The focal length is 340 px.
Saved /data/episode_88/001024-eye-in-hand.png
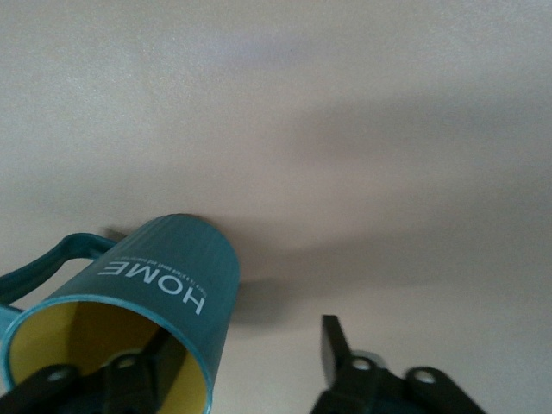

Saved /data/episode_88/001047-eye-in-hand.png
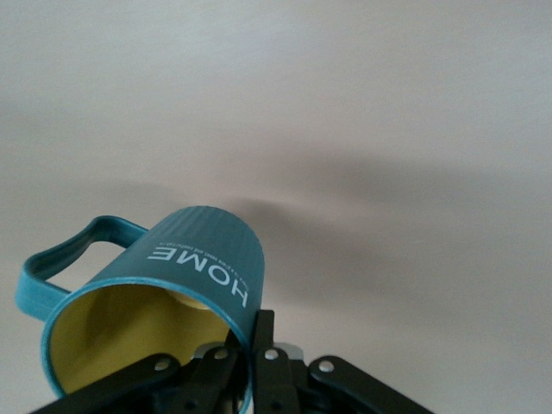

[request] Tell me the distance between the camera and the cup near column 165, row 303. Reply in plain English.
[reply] I'd say 19.9 centimeters.
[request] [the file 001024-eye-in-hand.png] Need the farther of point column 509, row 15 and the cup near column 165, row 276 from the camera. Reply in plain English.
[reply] Point column 509, row 15, I'd say.
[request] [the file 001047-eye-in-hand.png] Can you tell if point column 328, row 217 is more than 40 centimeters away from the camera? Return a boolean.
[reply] false
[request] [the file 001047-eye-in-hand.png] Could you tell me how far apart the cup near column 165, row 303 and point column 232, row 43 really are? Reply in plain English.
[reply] Roughly 19.4 centimeters in a straight line.
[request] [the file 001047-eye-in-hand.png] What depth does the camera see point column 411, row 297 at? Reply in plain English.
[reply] 32.6 centimeters, roughly.
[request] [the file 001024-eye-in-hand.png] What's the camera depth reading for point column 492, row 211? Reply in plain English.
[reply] Somewhere near 20.1 centimeters.
